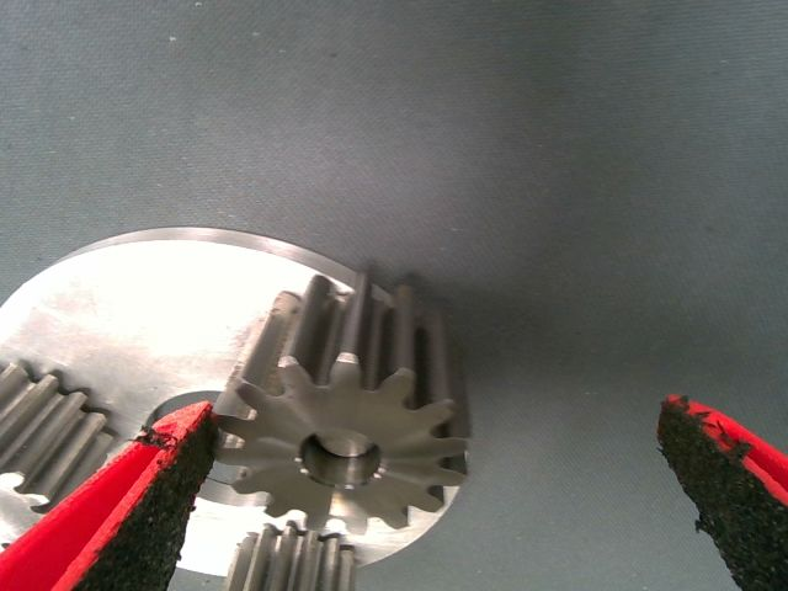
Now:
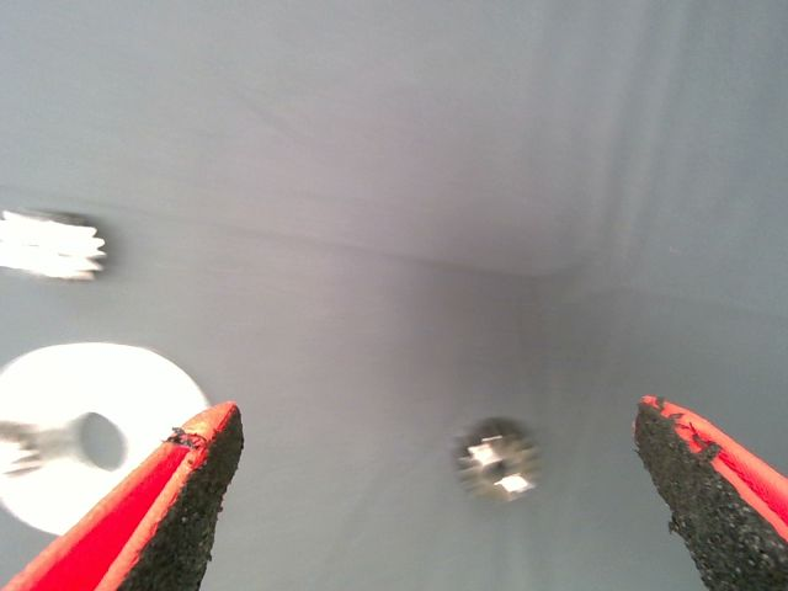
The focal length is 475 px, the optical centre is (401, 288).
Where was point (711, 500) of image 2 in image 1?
on the gripper
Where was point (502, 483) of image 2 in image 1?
out of view
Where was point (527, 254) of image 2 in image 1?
out of view
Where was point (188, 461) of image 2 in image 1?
on the gripper
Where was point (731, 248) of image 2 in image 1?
out of view
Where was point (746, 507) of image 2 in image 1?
on the gripper
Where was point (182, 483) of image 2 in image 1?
on the gripper
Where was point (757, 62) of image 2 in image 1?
out of view
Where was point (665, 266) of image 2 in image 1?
out of view
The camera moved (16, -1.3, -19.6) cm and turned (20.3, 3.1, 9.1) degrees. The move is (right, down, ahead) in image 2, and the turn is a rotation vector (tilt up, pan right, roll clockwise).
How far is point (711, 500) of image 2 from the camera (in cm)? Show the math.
Same point in image 1: it moves with the camera, so can't triangulate
Depth by eye ≈ 7.5 cm
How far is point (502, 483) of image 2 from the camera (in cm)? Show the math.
Same point in image 1: out of view, so can't triangulate
Depth by eye ≈ 34.2 cm
